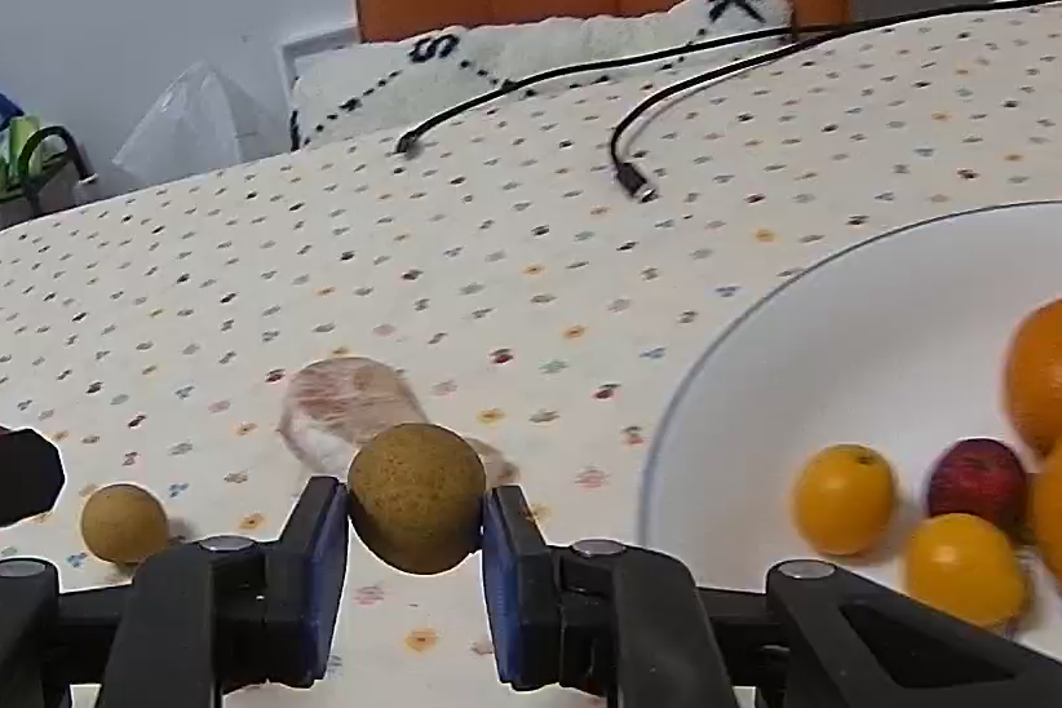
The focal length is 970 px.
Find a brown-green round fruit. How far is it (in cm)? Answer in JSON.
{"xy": [419, 482], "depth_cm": 13.1}
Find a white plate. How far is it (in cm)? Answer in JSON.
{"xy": [879, 348], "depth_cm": 23.4}
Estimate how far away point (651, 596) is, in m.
0.09
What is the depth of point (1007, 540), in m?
0.17
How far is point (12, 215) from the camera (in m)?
1.84
